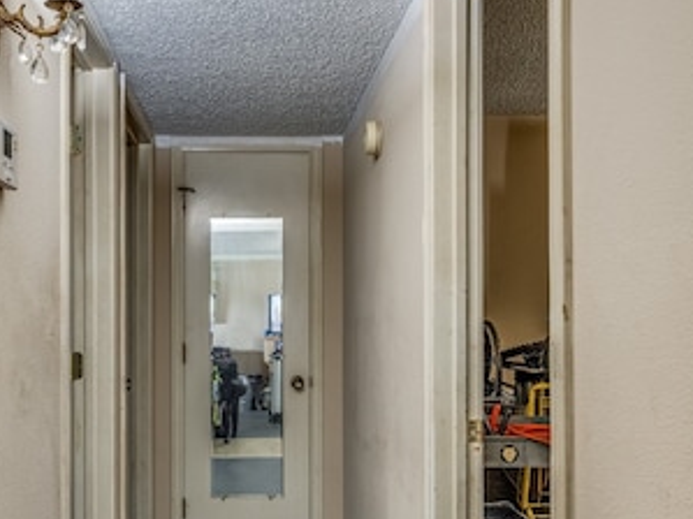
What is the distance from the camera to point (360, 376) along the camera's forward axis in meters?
3.44

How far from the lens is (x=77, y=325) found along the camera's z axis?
8.55 ft

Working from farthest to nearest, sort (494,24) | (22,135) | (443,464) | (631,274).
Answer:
(494,24), (443,464), (22,135), (631,274)

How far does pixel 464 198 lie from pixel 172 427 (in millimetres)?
2273

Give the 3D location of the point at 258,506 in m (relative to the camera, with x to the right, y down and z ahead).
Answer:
(-0.45, 1.25, 3.88)

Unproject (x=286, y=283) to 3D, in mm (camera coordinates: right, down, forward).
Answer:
(-313, 128, 3982)

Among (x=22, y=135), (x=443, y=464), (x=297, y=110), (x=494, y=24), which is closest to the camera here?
(x=22, y=135)

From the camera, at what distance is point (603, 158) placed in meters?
1.17

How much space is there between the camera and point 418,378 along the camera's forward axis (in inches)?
89.4

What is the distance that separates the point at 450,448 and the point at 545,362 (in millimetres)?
953

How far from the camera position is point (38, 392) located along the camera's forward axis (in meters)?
1.69

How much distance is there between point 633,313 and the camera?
1.07 meters

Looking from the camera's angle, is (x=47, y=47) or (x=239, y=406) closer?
(x=47, y=47)

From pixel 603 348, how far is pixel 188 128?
115 inches

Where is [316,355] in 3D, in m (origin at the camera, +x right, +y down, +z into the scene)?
(-0.16, 0.49, 3.98)

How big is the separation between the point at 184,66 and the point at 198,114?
2.17 ft

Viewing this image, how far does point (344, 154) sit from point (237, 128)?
0.57 meters

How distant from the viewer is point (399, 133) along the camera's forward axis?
2.59 m

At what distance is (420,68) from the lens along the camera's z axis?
90.1 inches

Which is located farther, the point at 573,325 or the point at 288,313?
the point at 288,313

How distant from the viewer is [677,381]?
954 millimetres

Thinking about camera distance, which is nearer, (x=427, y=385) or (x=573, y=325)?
(x=573, y=325)

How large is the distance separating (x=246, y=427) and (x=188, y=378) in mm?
386
